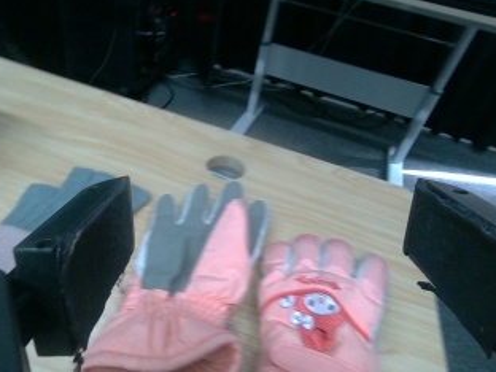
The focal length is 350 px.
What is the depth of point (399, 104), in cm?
152.8
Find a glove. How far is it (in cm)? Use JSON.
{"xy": [320, 299], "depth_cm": 25.3}
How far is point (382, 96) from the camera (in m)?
1.536
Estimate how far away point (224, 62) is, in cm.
218.3
